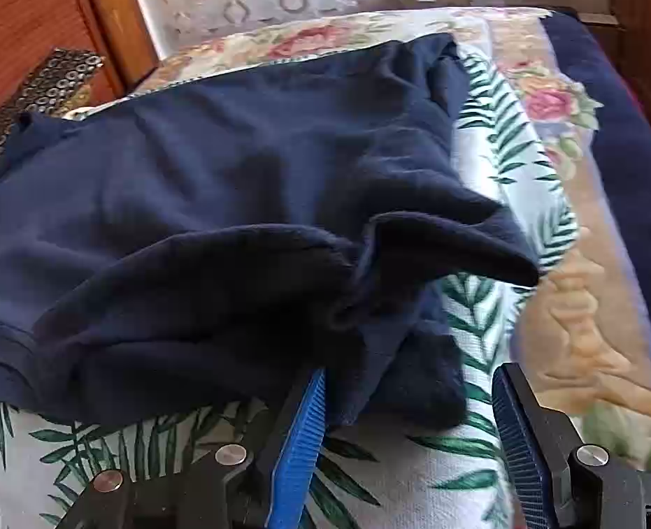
- How far is the spot at pixel (394, 31) away from the spot at pixel (621, 271)?
A. 98.3 cm
B. 56.7 cm
- A. 98.3 cm
- Please report the distance between the lens and the spot at pixel (634, 400).
A. 31.8 cm
B. 15.9 cm
- A. 31.8 cm
- How far is the spot at pixel (649, 249) from where the picture was taken?
A. 20.2 cm
B. 40.2 cm
C. 10.1 cm
- B. 40.2 cm
- Q: distance between the spot at pixel (640, 354) and the spot at pixel (463, 19)?
A. 233.9 cm
B. 111.4 cm
C. 161.4 cm
- B. 111.4 cm
- How far is the spot at pixel (640, 354) from me, looking through this camera?
A. 33.8 cm
B. 21.7 cm
- A. 33.8 cm
- What's the straight distance from the spot at pixel (538, 3) over to the spot at pixel (634, 400)?
A. 684.6 cm
B. 359.5 cm
C. 188.8 cm
- C. 188.8 cm
- Estimate how far from the lens the spot at pixel (394, 31) is.
A. 68.6 cm
B. 42.6 cm
C. 177.7 cm
D. 110.4 cm
- D. 110.4 cm
